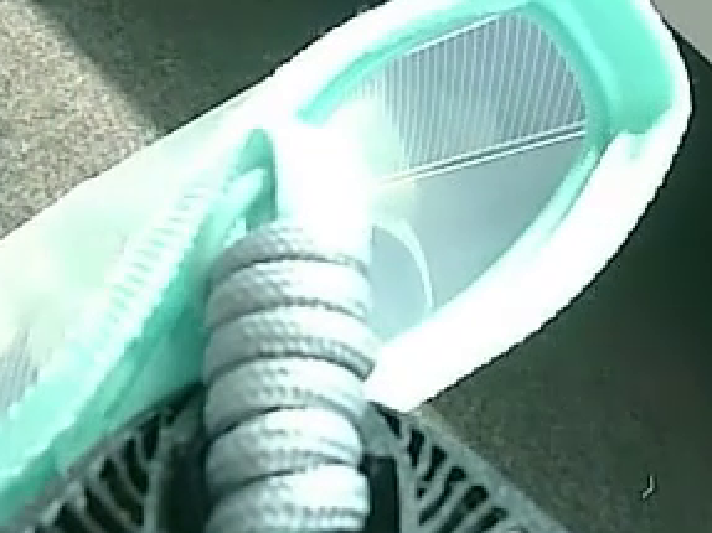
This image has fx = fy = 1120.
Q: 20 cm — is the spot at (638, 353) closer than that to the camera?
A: No
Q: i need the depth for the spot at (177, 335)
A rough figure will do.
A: Looks like 14 cm.
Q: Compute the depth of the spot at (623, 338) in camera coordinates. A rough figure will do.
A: I'd estimate 38 cm.
